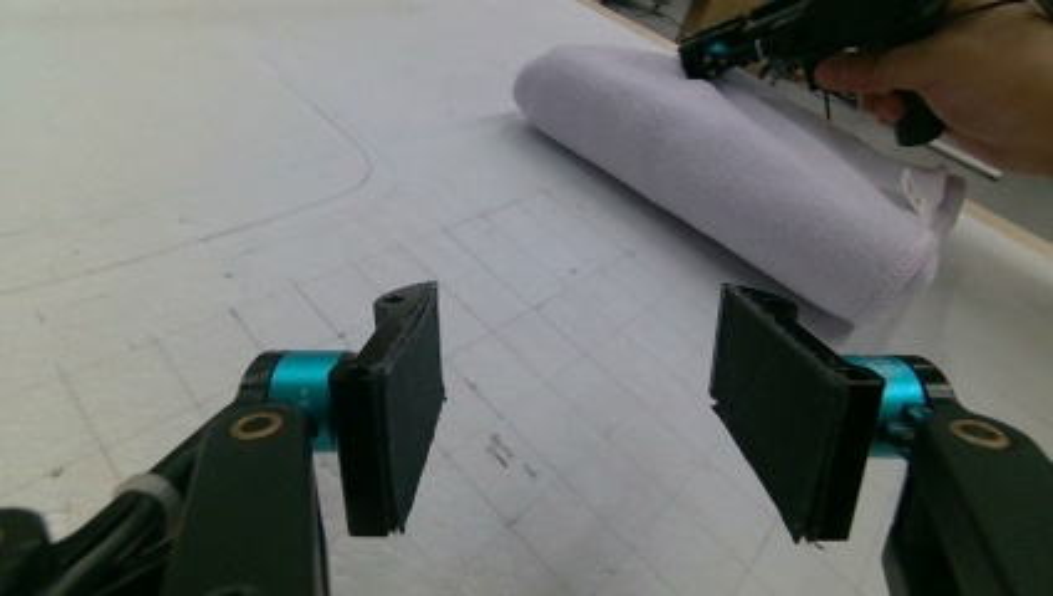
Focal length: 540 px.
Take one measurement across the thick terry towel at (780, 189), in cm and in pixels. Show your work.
True size ≈ 19.2 cm
Edge pixels: (524, 64), (934, 265)
Size in the image = sqrt((934 - 524)^2 + (265 - 64)^2) = 457 px
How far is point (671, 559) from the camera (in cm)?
13.2
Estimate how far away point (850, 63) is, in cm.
27.8
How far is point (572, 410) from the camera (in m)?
0.158
